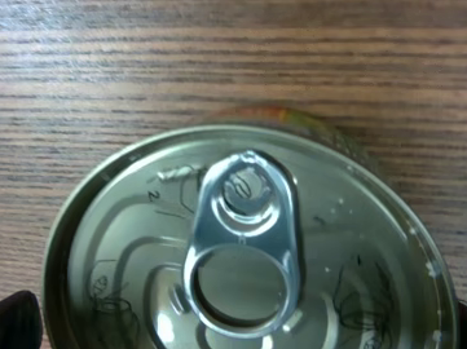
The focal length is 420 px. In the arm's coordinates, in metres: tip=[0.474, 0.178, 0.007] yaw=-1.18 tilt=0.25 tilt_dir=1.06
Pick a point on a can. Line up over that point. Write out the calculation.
Can: at (249, 278)
Where the gripper would land: (230, 312)
Error right in the image ~ 0.005 m
Error up in the image ~ 0.018 m
Image right, in the arm's axes = (cos(yaw), sin(yaw)) = (cos(-1.18), sin(-1.18)) = (0.381, -0.925)
Image up, in the arm's axes = (-sin(yaw), cos(yaw)) = (0.925, 0.381)
Move = error right * image right + error up * image up = 0.005 * (0.381, -0.925) + 0.018 * (0.925, 0.381) = (0.019, 0.002) m
Goal = tip + move = (0.474, 0.178) + (0.019, 0.002) = (0.493, 0.180) m
Length of the move = sqrt(0.019**2 + 0.002**2) = 0.019 m
Lined up to begin with (within 0.02 m)? 0.019 < 0.02, so yes
